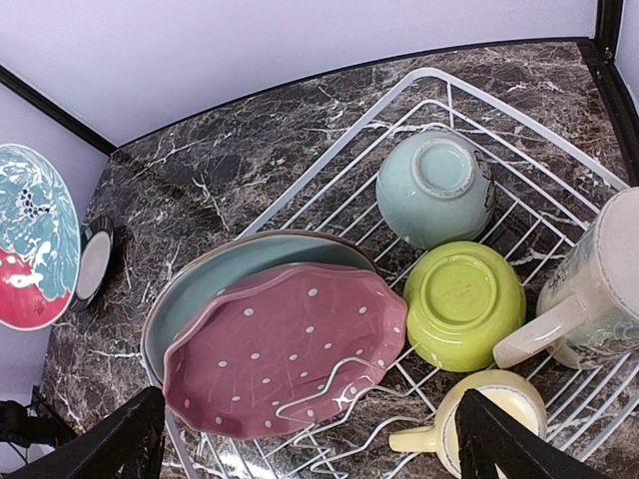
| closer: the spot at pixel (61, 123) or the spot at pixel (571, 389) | the spot at pixel (571, 389) |
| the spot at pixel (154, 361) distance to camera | 21 cm |
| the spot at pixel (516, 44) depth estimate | 37 cm |
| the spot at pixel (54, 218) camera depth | 31 cm |
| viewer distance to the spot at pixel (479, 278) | 23 cm |
